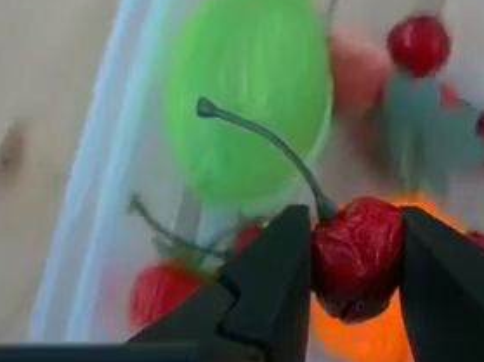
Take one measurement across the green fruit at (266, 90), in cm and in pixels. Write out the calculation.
True span ≈ 4.6 cm
Endpoints: (165, 90), (330, 90)
Span in the image = 330 - 165 = 165 px
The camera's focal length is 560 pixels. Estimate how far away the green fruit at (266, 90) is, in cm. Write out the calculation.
Depth = focal length · true span / span in the image = 560 · 4.6 / 165 = 15.6 cm
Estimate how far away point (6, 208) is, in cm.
16.9
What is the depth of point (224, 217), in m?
0.166
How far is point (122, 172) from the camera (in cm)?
18.1
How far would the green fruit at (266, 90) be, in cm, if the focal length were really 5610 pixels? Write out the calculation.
Depth = focal length · true span / span in the image = 5610 · 4.6 / 165 = 156.4 cm
